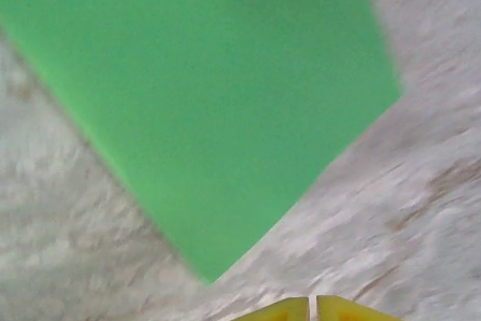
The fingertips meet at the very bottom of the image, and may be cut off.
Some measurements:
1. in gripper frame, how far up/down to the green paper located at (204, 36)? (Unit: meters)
0.053 m up
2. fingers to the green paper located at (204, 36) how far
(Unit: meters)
0.075 m
